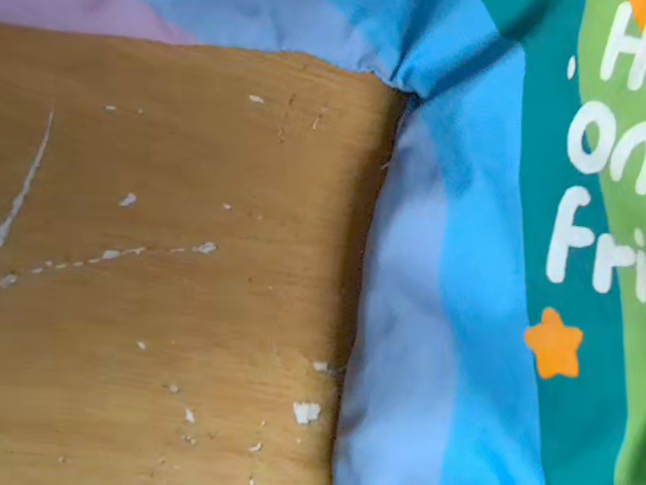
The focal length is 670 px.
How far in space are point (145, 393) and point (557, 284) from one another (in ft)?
0.45

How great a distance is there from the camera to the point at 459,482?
202mm

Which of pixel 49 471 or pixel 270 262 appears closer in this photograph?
pixel 49 471

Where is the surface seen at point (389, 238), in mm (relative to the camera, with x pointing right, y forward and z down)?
(22, 208, -1)

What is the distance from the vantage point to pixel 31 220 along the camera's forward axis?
0.650 ft

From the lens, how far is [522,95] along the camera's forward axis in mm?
217

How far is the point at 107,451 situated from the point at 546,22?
0.18m

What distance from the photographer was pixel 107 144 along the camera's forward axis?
0.674 ft

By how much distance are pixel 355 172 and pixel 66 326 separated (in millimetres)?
96

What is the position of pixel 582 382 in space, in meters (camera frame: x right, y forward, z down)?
(0.091, 0.223, 0.045)

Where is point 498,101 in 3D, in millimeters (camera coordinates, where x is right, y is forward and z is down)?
(59, 211, -43)

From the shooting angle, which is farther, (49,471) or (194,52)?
(194,52)

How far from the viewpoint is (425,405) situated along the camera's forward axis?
0.20 metres

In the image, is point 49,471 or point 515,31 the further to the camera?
point 515,31

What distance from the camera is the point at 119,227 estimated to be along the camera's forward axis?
205mm

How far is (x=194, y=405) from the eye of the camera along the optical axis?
20.7cm

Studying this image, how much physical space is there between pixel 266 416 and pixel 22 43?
0.401 ft

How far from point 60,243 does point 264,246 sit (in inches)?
2.22

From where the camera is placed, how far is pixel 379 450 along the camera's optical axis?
0.20 meters

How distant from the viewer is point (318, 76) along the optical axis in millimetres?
227

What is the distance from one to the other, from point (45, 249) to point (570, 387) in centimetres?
16.7
